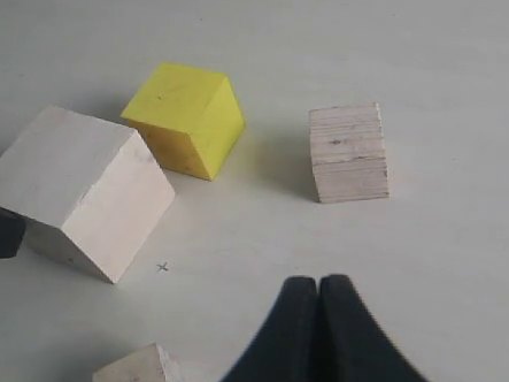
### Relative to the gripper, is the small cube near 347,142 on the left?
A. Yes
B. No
B.

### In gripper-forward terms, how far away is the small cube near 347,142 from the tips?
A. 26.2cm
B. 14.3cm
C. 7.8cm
A.

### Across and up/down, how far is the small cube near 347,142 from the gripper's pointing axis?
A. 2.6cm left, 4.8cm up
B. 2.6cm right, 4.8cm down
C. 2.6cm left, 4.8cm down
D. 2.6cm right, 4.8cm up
B.

